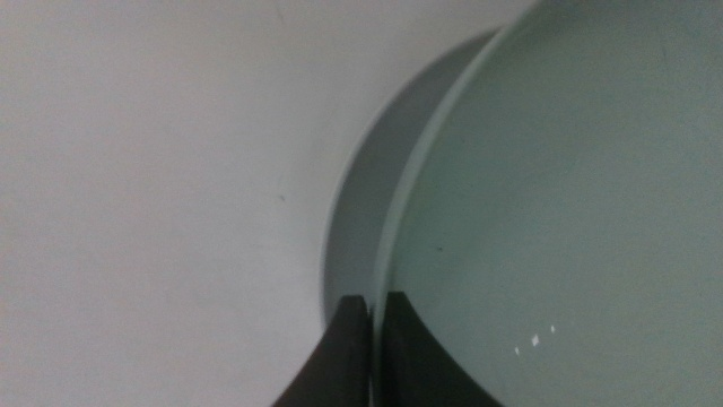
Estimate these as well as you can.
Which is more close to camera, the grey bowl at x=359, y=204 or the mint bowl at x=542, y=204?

The mint bowl.

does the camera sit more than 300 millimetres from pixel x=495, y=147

Nope.

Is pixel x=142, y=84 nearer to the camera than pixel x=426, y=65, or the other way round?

Pixel x=142, y=84.

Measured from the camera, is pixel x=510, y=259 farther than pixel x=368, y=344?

Yep.

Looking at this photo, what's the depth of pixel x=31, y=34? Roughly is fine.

155 millimetres.

